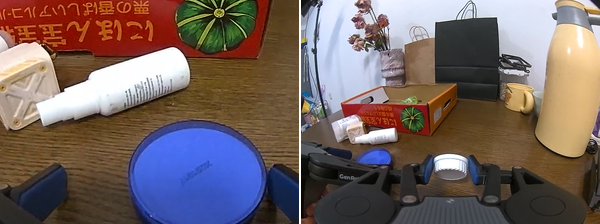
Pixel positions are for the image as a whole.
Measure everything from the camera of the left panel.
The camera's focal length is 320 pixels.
<question>How distant is the blue round lid @ <197, 183> from the white spray bottle @ <123, 87>?</question>
<answer>Around 2.9 in</answer>
<question>Work out how far the beige cube-ish block @ <20, 87> is from the red cardboard box @ <94, 15>.</question>
<answer>Around 3.1 in</answer>
<question>Which of the blue round lid @ <197, 183> and the beige cube-ish block @ <20, 87> is at the front, depth-wise?</question>
<answer>The blue round lid</answer>
<question>Could you check which is nearer to the camera, the red cardboard box @ <94, 15> or the white spray bottle @ <123, 87>?</question>
<answer>The white spray bottle</answer>
<question>Judging by the image, how wide do you think the white spray bottle @ <123, 87> is?</question>
<answer>Around 1.1 in</answer>
<question>From end to end, how long is the white spray bottle @ <123, 87>?</question>
<answer>Around 3.8 in</answer>
